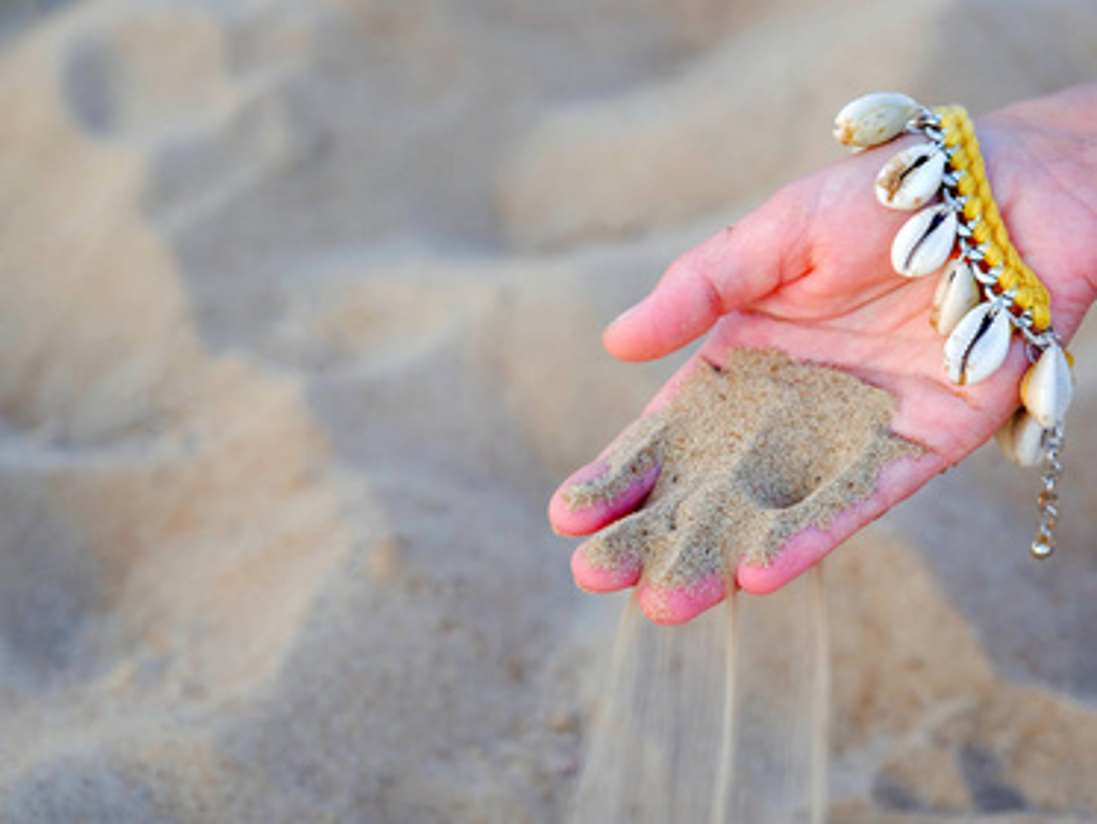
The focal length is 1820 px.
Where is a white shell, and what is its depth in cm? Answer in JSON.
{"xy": [1048, 386], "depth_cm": 45.2}
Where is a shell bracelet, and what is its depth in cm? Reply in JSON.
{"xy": [969, 272], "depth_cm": 46.1}
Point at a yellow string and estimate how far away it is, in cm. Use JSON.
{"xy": [992, 219], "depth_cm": 46.5}
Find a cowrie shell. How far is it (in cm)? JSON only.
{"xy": [977, 345], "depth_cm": 45.0}
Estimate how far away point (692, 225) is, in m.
0.613
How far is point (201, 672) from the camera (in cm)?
49.0
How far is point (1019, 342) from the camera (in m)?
0.461
